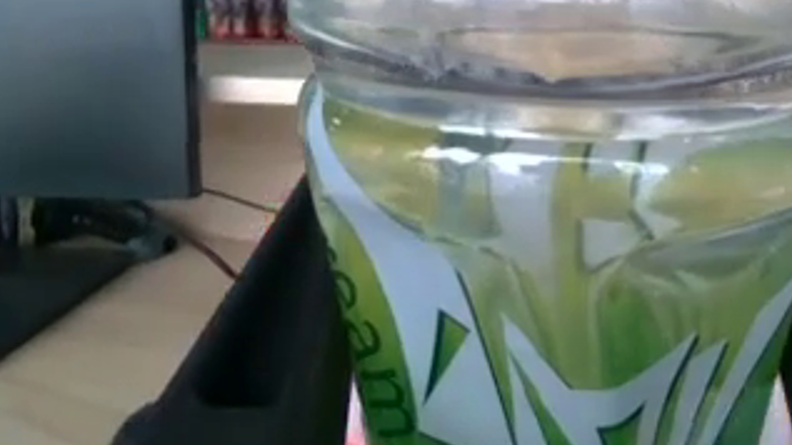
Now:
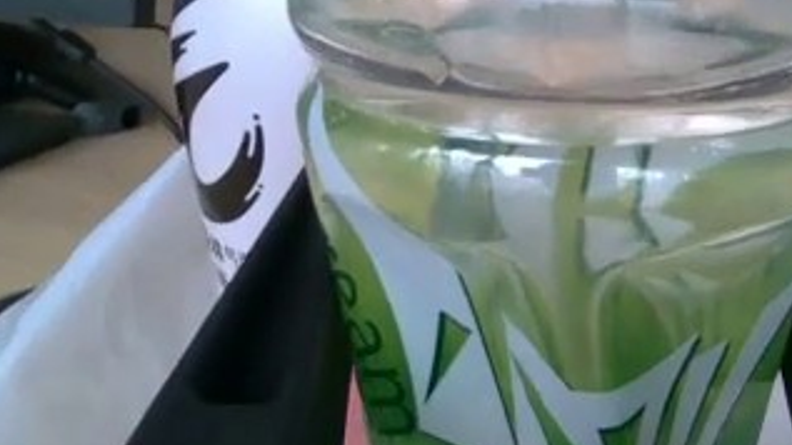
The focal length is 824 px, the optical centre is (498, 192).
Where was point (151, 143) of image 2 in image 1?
[193, 266]
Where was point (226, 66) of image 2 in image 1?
hidden
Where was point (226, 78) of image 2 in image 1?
hidden
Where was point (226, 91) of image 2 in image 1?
hidden
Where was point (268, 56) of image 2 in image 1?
hidden
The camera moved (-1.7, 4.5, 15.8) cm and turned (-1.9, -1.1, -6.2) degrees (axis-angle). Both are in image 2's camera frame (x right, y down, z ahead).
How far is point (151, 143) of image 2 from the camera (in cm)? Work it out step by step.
Same point in image 1: (193, 266)
Lens distortion: small
With the camera's turn undone = (193, 266) rotated by (1.9, 1.1, 6.2) degrees = (207, 206)
Disparity in y = 206 - 143 = 63 px
Pixels from centre = 206 - 192 = 14 px
Depth = (focal length * move down - pixels from centre * move ahead) / disparity = (824 * 4.5 - 14 * 15.8) / 63 = (3708 - 221.2) / 63 = 3486.8 / 63 = 55.3 cm
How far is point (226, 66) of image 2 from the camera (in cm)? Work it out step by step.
Same point in image 1: hidden, so can't triangulate
Depth by eye ≈ 14.7 cm
